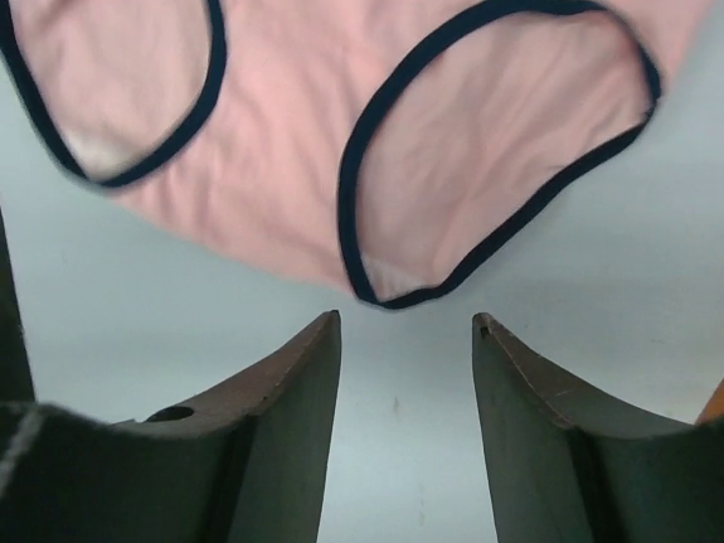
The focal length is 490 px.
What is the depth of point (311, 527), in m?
0.107
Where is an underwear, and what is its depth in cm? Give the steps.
Position in the image: (354, 126)
Edge pixels: (40, 135), (637, 135)
Apparent span = 637 - 40 = 597 px
True span ≈ 24.9 cm
Distance = focal length * true span / apparent span = 490 * 24.9 / 597 = 20.4 cm
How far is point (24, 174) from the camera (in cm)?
20.2
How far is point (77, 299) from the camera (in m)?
0.214
